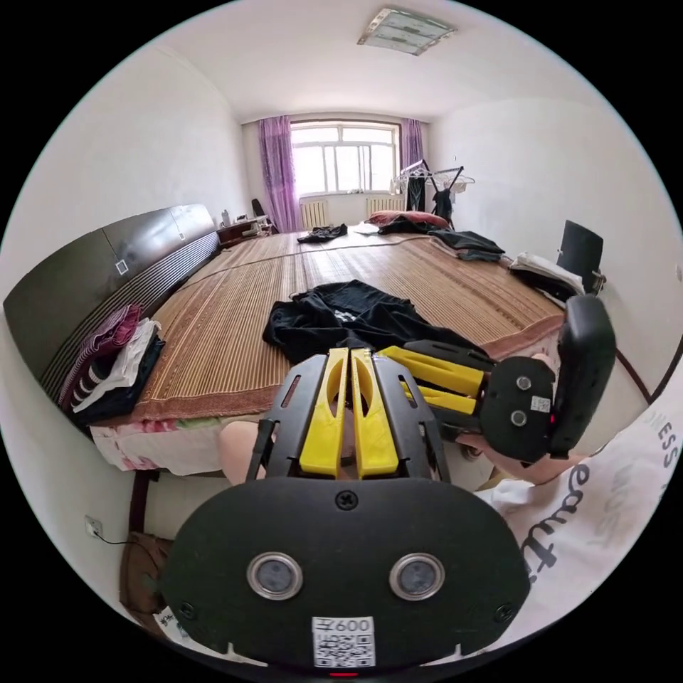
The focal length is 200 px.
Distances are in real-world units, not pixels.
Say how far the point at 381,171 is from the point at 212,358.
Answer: Around 608 centimeters.
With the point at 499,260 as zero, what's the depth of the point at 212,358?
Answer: -55 centimeters, approximately.
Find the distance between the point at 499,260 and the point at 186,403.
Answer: Around 188 centimeters.
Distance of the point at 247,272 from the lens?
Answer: I'd estimate 117 centimeters.
